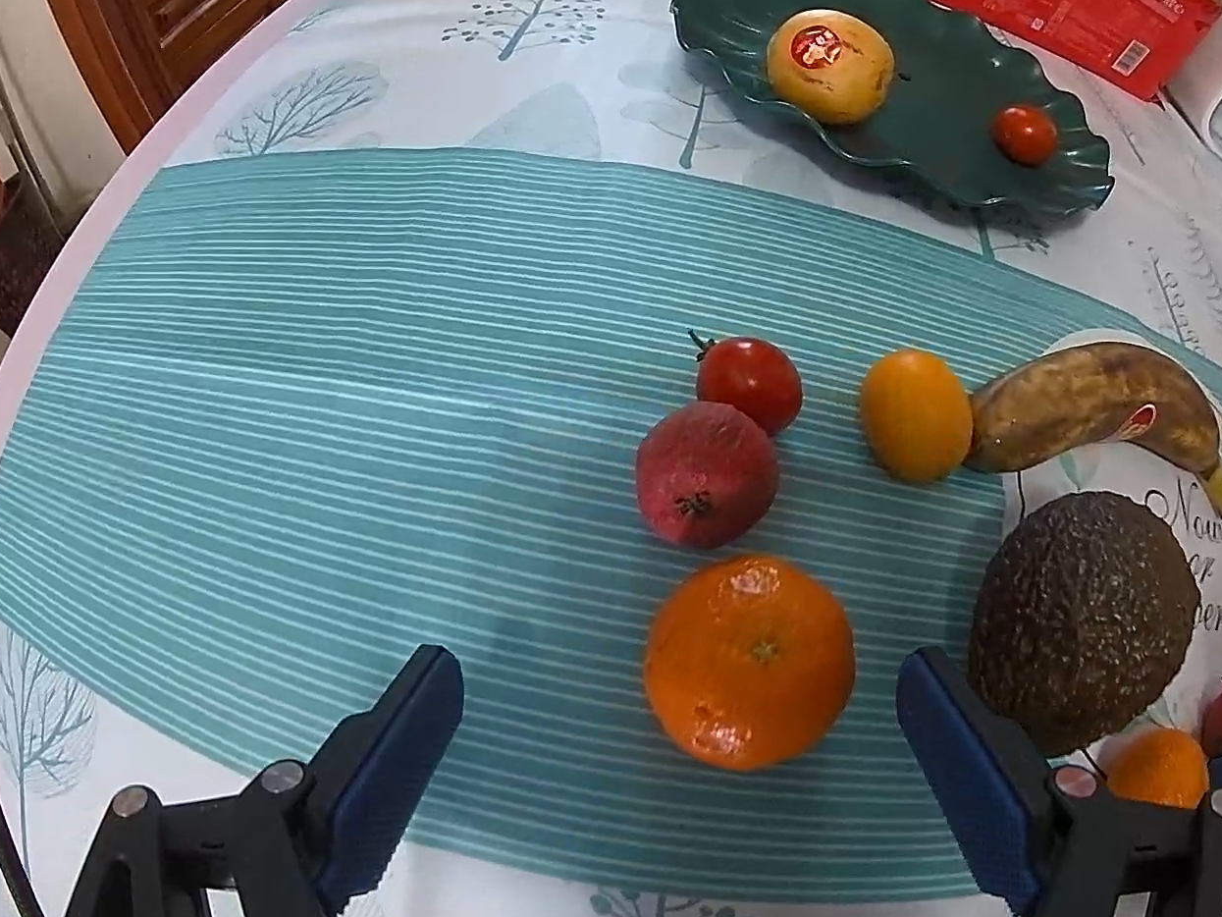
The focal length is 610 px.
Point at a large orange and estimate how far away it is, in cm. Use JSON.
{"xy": [750, 657], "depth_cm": 11.2}
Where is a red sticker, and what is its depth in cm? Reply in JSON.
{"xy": [815, 45], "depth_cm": 18.2}
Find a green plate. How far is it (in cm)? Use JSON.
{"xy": [957, 77], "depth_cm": 25.9}
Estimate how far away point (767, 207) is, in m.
0.202
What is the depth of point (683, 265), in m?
0.188
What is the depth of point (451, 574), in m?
0.146
